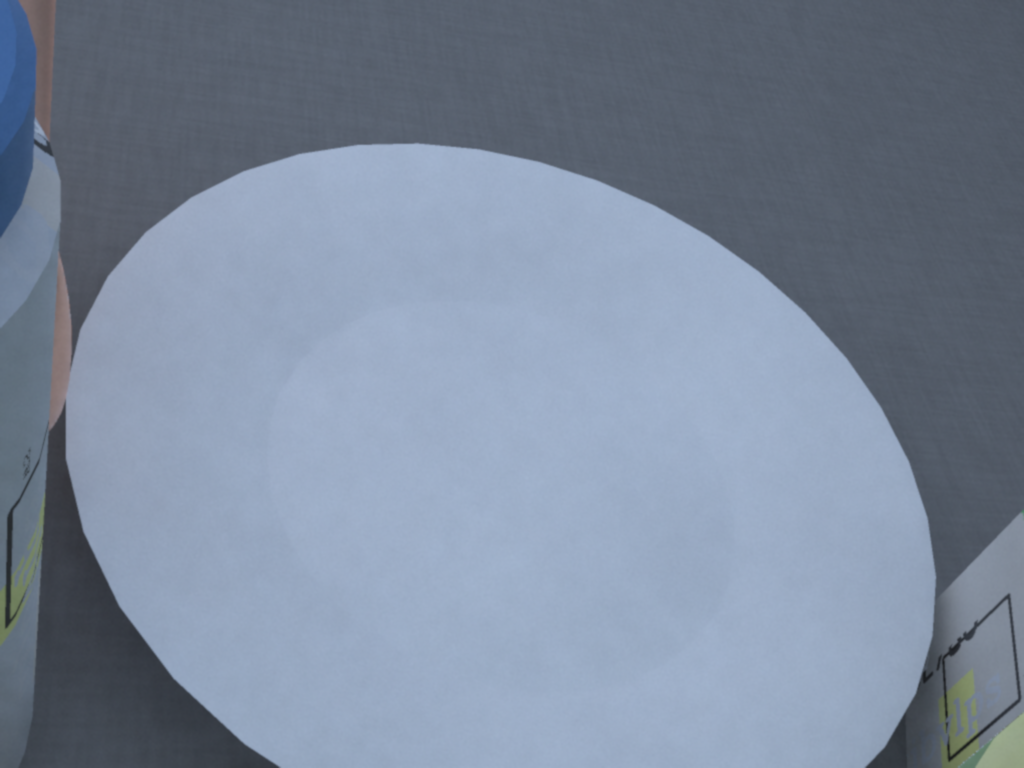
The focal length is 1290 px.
> What is the true 3D distance from the spot at pixel (738, 84) to the plate seen at (492, 478)? Use cm. Roughly is fine.
22 centimetres
> Next, the distance between the spot at pixel (53, 116) and the spot at pixel (939, 587). Use cm. Roughly is fine.
26 centimetres
> Distance of the plate seen at (492, 478) from the lens? Use cm. Roughly is fine.
30 centimetres
> So how far away from us is the spot at pixel (939, 587) in this picture? Use cm. Roughly is fine.
32 centimetres
> Can you measure the spot at pixel (251, 114) to the spot at pixel (786, 563)? Use cm. Roughly is fine.
19 centimetres
> In terms of distance to the camera, which is greater: the spot at pixel (738, 84) or the spot at pixel (299, 608)?
the spot at pixel (738, 84)
> how far the spot at pixel (839, 436) from the spot at pixel (299, 608)
Use cm. Roughly is fine.
15 centimetres
